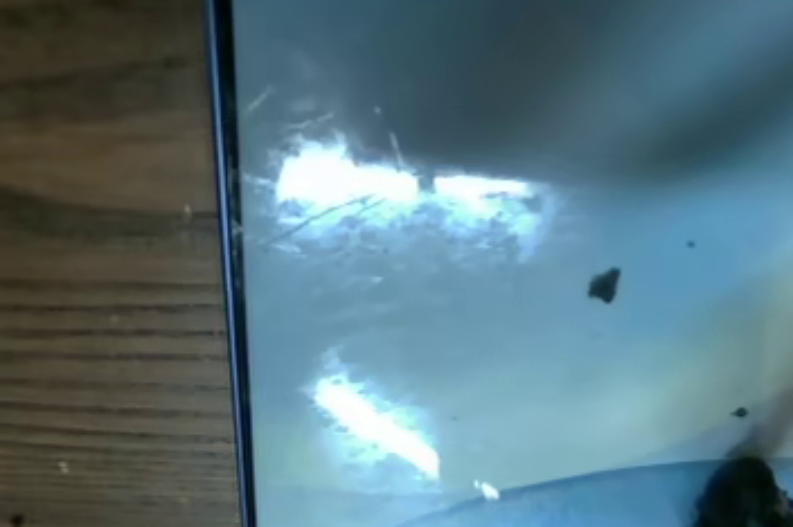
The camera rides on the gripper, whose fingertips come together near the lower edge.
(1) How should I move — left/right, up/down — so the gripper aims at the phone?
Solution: 27 mm to the right; 59 mm up
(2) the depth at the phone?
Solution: About 60 mm
